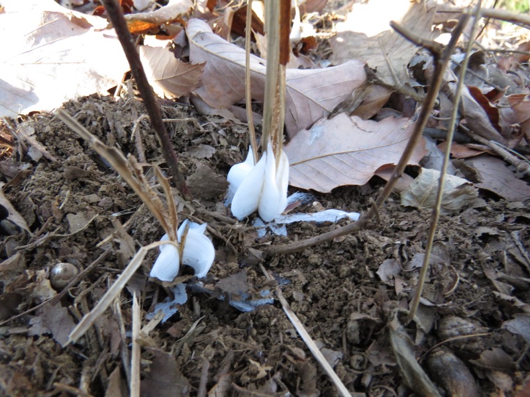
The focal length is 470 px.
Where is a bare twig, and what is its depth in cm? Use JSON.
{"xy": [407, 153], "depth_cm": 30.3}
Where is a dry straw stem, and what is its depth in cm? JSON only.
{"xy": [443, 172], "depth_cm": 30.0}
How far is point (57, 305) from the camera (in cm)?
33.7
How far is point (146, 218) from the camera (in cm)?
39.7
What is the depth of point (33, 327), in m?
0.325
